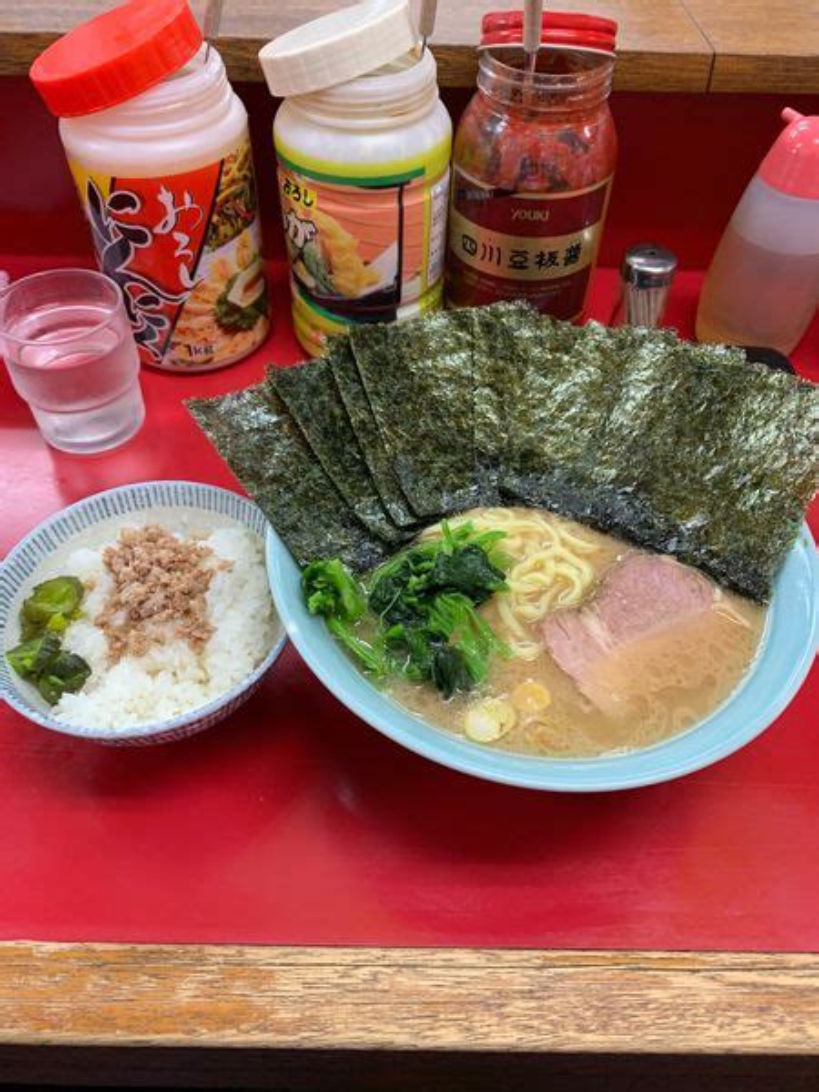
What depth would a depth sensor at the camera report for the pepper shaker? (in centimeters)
66.1 centimetres
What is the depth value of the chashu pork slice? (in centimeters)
56.6 centimetres
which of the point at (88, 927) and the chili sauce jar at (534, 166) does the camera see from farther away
the chili sauce jar at (534, 166)
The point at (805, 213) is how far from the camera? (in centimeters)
63.1 centimetres
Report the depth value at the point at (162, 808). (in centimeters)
52.6 centimetres
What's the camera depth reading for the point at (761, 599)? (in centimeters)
56.1 centimetres
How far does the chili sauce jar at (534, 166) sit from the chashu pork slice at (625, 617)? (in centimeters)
22.1 centimetres
